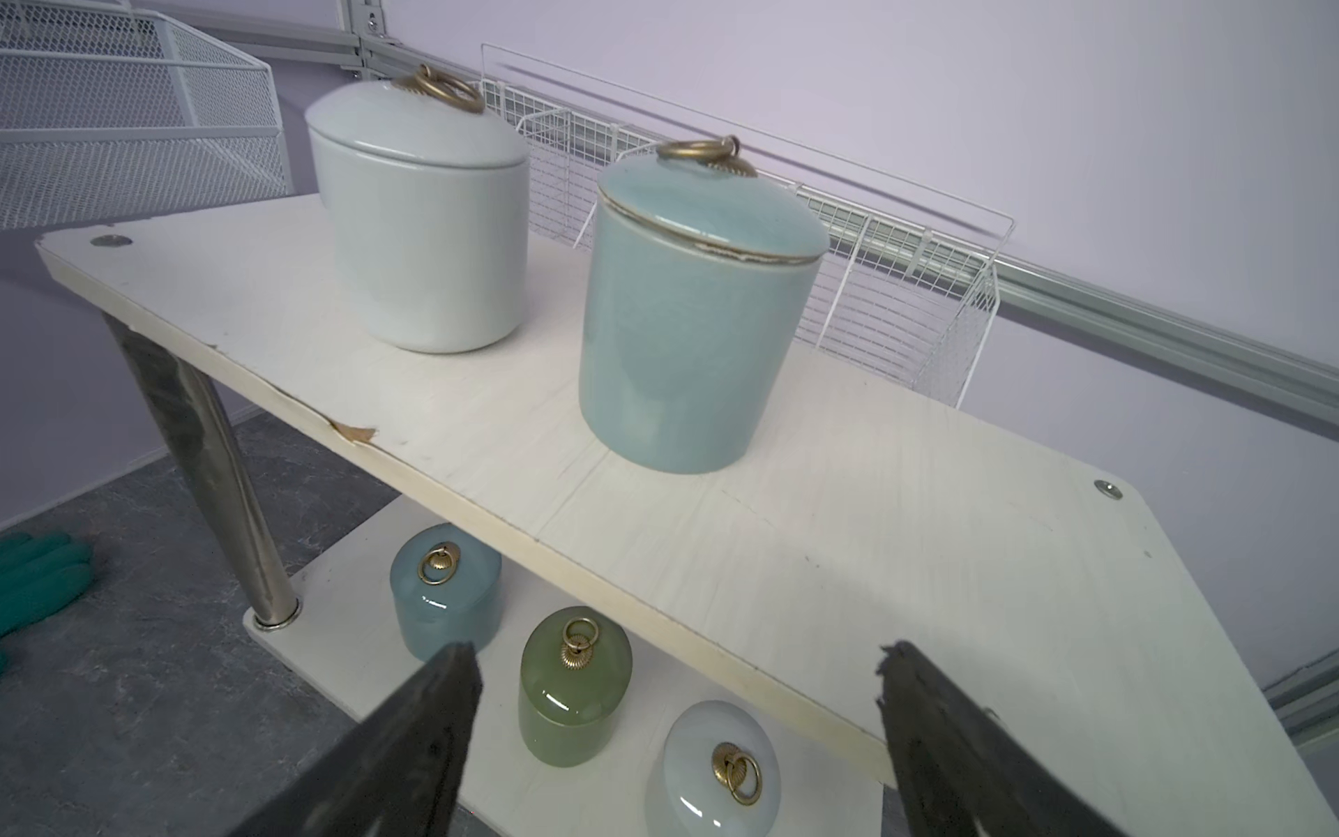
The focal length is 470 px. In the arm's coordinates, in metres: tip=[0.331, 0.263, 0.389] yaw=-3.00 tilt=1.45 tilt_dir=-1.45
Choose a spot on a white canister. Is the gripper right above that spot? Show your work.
White canister: pixel (420, 161)
Spot straight below the gripper: (651, 742)
Gap right in the image: about -0.099 m
Gap up in the image: about 0.120 m
Image right, in the arm's axes = (cos(yaw), sin(yaw)) = (cos(-3.00), sin(-3.00)) = (-0.990, -0.141)
Image up, in the arm's axes = (-sin(yaw), cos(yaw)) = (0.141, -0.990)
Move = gap right * image right + gap up * image up = -0.099 * (-0.990, -0.141) + 0.120 * (0.141, -0.990) = (0.115, -0.105) m
Target = tip + move = (0.331, 0.263) + (0.115, -0.105) = (0.446, 0.158) m
Distance to move = sqrt(0.115^2 + (-0.105)^2) = 0.156 m
Lined up (within 0.02 m)? 0.156 >= 0.02, so no
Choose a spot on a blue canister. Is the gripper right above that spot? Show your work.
Blue canister: pixel (708, 245)
Spot straight below the gripper: (651, 742)
Gap right in the image: about -0.003 m
Gap up in the image: about 0.086 m
Image right, in the arm's axes = (cos(yaw), sin(yaw)) = (cos(-3.00), sin(-3.00)) = (-0.990, -0.141)
Image up, in the arm's axes = (-sin(yaw), cos(yaw)) = (0.141, -0.990)
Move = gap right * image right + gap up * image up = -0.003 * (-0.990, -0.141) + 0.086 * (0.141, -0.990) = (0.015, -0.085) m
Target = tip + move = (0.331, 0.263) + (0.015, -0.085) = (0.346, 0.178) m
Distance to move = sqrt(0.015^2 + (-0.085)^2) = 0.086 m
Lined up (within 0.02 m)? 0.086 >= 0.02, so no
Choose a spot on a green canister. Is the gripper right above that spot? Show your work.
Green canister: pixel (579, 652)
Spot straight below the gripper: (651, 742)
Gap right in the image: about -0.023 m
Gap up in the image: about 0.124 m
Image right, in the arm's axes = (cos(yaw), sin(yaw)) = (cos(-3.00), sin(-3.00)) = (-0.990, -0.141)
Image up, in the arm's axes = (-sin(yaw), cos(yaw)) = (0.141, -0.990)
Move = gap right * image right + gap up * image up = -0.023 * (-0.990, -0.141) + 0.124 * (0.141, -0.990) = (0.040, -0.120) m
Target = tip + move = (0.331, 0.263) + (0.040, -0.120) = (0.371, 0.143) m
Distance to move = sqrt(0.040^2 + (-0.120)^2) = 0.126 m
Lined up (within 0.02 m)? 0.126 >= 0.02, so no
